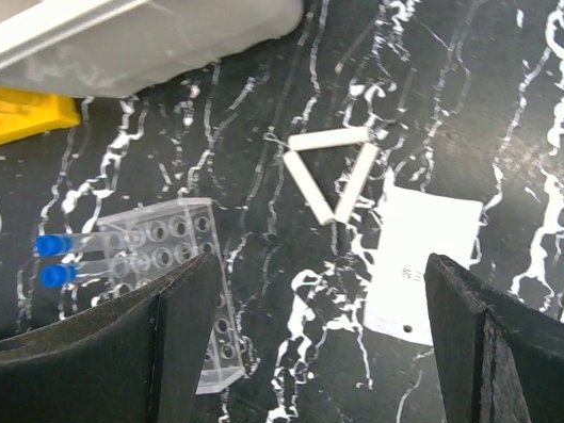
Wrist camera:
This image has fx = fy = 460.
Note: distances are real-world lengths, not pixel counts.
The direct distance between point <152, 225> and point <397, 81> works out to 19.1 cm.
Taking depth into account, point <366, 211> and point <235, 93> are 12.9 cm apart.
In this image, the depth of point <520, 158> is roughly 26.1 cm.
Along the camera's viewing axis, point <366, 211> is 30.3 cm out.
